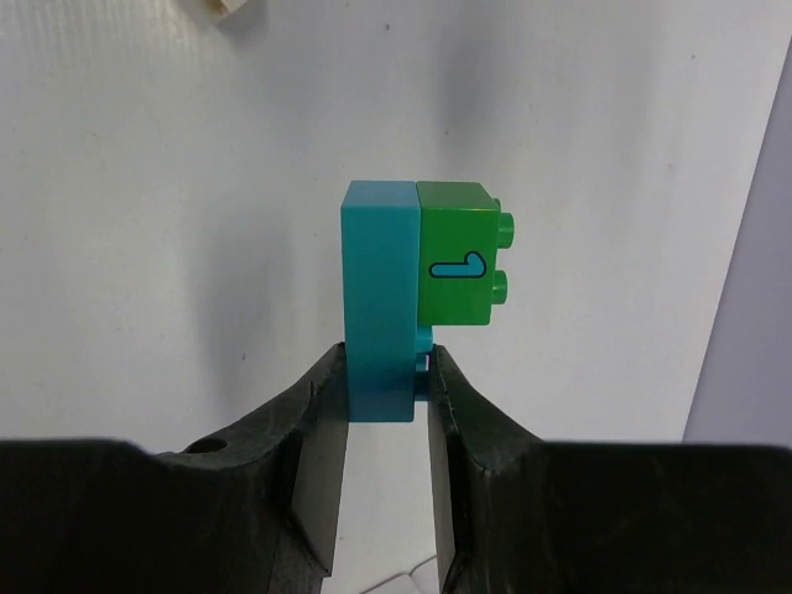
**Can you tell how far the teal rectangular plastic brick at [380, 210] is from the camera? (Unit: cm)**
Estimated at 11 cm.

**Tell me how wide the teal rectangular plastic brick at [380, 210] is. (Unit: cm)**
Looks like 2 cm.

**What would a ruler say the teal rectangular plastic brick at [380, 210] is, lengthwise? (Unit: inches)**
That's around 3 in.

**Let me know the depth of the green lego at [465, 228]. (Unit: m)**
It's about 0.12 m away.

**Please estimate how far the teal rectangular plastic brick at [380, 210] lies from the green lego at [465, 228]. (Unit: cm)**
Roughly 2 cm.

